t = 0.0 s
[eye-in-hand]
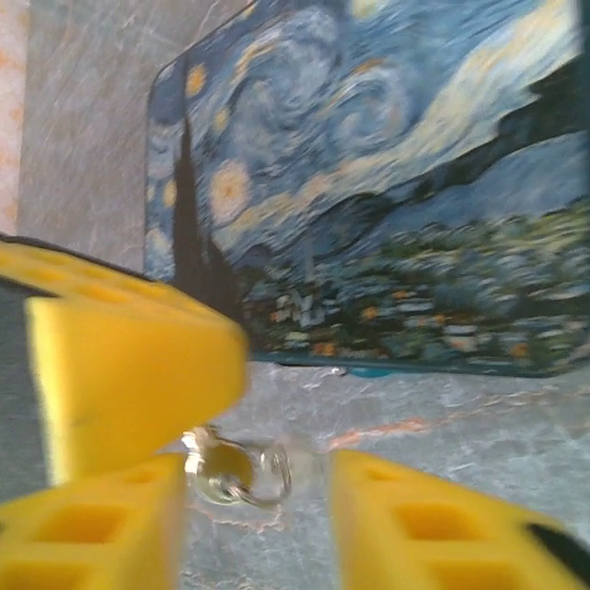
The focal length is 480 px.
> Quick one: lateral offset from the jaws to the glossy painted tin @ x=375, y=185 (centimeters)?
Right by 3.1 cm.
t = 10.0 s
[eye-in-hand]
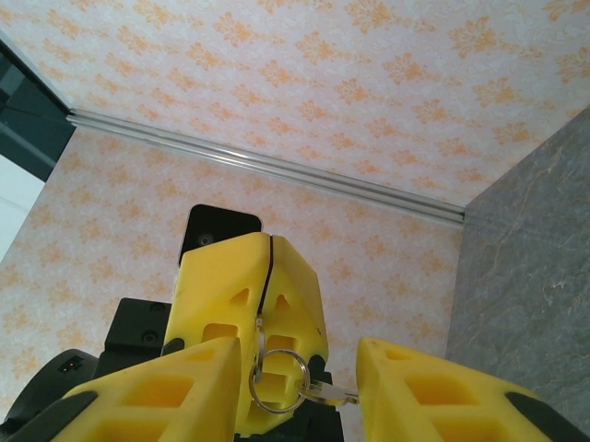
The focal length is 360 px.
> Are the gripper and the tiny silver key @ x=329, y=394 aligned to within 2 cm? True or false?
False.
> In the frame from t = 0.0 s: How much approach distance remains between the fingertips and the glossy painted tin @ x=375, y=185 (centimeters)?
6.0 cm.
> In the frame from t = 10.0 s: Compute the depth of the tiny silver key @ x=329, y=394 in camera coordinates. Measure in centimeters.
11.7 cm.
